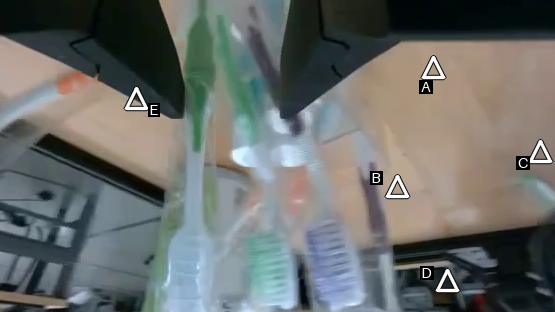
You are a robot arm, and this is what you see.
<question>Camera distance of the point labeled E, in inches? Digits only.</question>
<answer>3.4</answer>
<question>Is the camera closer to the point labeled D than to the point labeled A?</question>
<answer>no</answer>
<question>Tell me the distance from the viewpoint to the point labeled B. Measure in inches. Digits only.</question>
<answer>16.2</answer>
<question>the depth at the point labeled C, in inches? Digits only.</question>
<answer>13.2</answer>
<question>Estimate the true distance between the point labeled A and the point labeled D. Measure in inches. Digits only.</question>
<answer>84.3</answer>
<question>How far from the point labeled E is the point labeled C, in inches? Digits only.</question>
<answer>15.5</answer>
